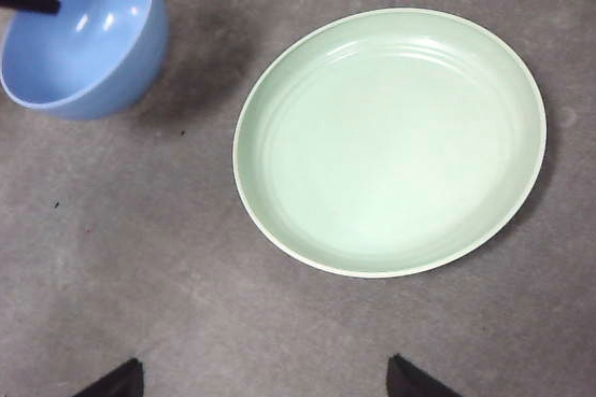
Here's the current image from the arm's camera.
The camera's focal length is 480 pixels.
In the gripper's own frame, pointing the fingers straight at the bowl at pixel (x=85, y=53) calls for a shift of 15.8 cm to the left and 8.4 cm up.
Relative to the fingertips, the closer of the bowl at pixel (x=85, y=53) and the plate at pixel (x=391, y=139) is the plate.
